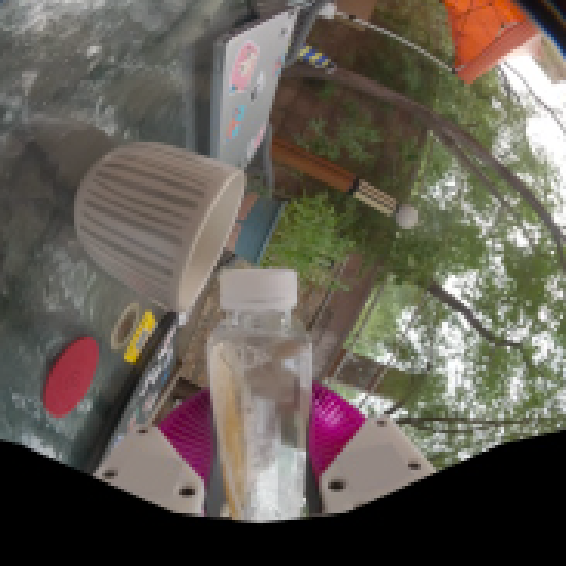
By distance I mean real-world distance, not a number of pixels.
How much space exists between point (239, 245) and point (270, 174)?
617 millimetres

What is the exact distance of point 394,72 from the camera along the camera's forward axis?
85.26 inches

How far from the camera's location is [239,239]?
0.515 metres

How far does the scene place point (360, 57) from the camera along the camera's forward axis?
217.6 cm

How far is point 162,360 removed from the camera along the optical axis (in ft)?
1.491

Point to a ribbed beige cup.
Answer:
(162, 221)

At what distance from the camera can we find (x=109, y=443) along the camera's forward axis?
27.6 cm

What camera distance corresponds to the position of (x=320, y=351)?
11.076 ft

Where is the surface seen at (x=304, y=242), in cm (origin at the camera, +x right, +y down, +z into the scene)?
(4.3, -7.8, 52.0)

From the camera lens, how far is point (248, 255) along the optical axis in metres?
0.529

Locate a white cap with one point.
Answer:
(258, 289)

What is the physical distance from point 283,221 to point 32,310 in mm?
451

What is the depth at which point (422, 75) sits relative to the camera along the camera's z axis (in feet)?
6.885

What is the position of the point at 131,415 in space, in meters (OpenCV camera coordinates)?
(-0.231, 0.211, 0.335)
